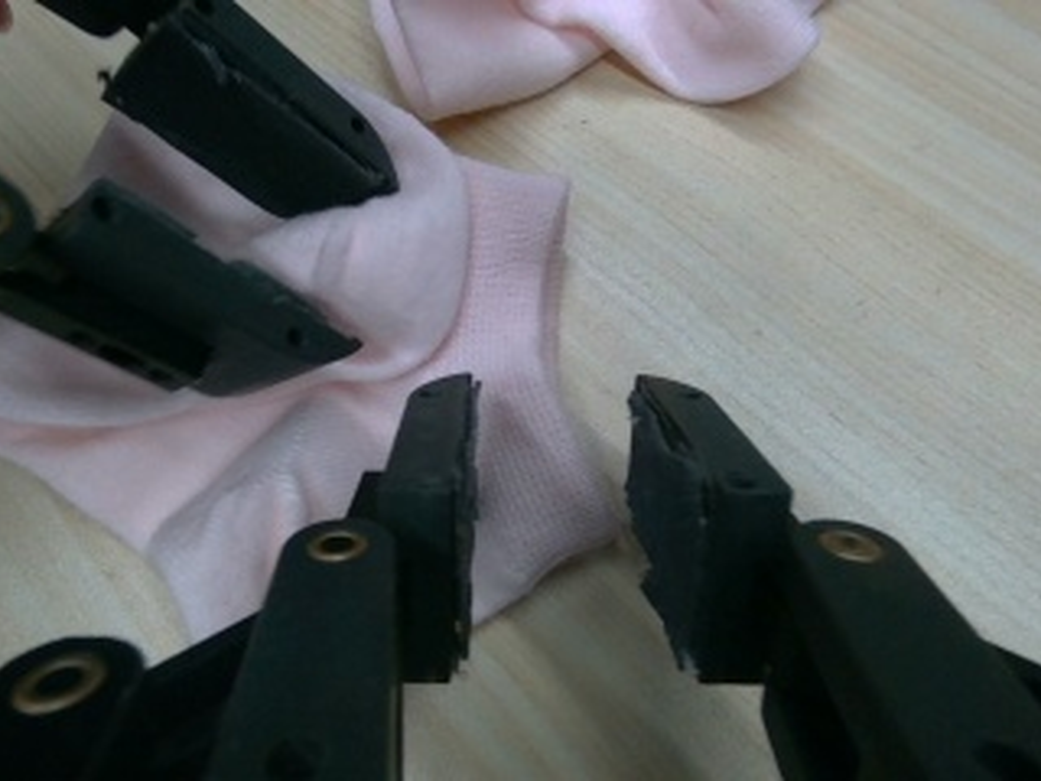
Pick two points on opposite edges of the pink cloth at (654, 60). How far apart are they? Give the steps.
Physical size ≈ 7.5 cm
Edges: (392, 60), (801, 60)
Apparent size = 801 − 392 = 409 px
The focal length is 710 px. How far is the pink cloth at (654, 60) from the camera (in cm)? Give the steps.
Depth = focal length × physical size ÷ apparent size = 710 × 7.5 ÷ 409 = 13.0 cm
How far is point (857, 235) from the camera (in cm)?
12.7
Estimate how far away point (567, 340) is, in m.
0.124
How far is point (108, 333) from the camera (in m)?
0.087
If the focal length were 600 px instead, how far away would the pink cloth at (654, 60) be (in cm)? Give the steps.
Depth = focal length × physical size ÷ apparent size = 600 × 7.5 ÷ 409 = 11.0 cm
